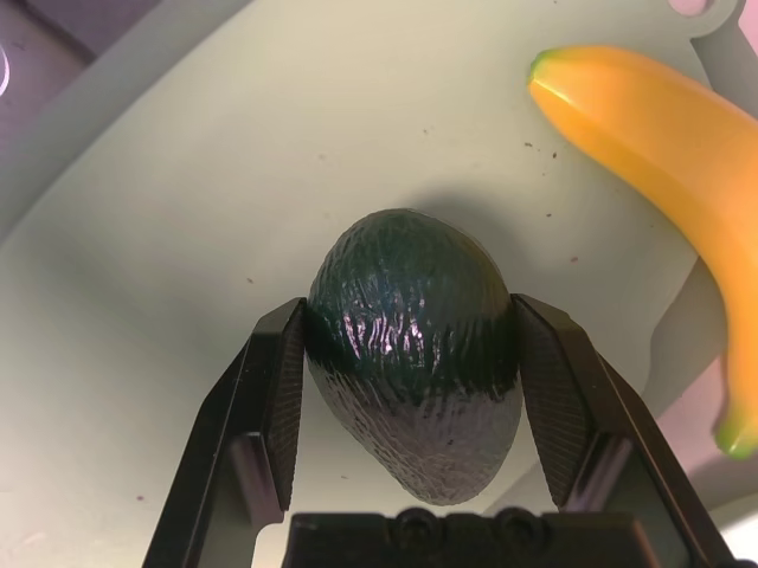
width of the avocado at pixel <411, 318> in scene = 7.0 centimeters
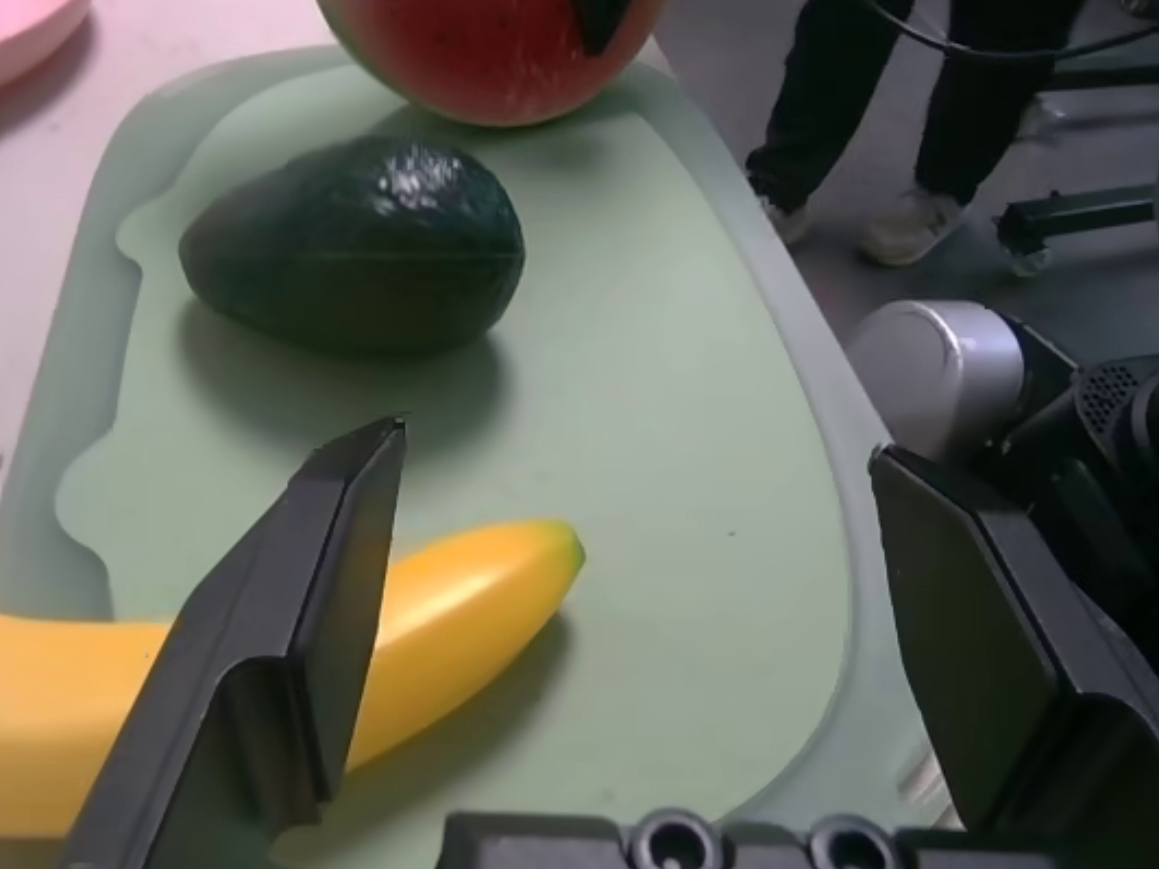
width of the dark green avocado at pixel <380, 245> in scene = 5.0 centimeters
